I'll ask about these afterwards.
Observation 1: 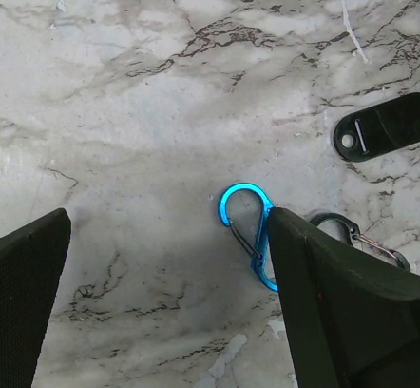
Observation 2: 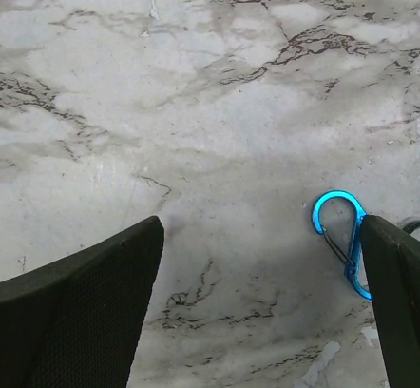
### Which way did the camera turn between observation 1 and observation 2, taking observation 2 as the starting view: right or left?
right

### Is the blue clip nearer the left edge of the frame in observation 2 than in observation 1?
no

